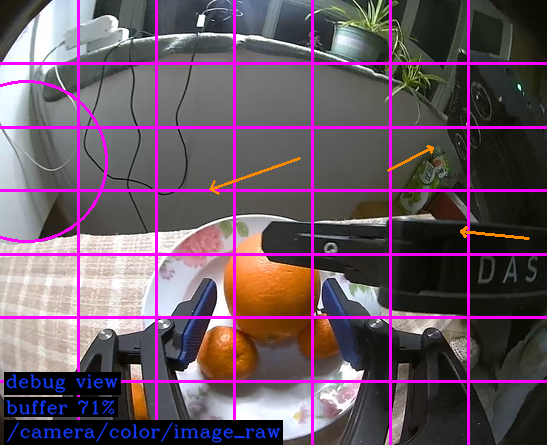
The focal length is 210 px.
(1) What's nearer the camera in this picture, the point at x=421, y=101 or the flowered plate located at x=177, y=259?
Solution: The flowered plate located at x=177, y=259.
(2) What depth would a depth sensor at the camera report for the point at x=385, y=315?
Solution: 7.1 inches.
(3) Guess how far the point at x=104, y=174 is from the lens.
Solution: 14.1 inches.
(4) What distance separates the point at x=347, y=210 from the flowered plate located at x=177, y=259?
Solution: 27.5 inches.
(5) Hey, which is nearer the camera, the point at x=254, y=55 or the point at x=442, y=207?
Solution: The point at x=254, y=55.
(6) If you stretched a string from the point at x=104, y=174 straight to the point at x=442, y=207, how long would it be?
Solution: 41.9 inches.
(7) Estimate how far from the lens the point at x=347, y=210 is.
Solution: 29.3 inches.
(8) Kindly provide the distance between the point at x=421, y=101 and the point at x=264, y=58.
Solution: 19.6 inches.
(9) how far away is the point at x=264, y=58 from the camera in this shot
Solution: 11.8 inches.
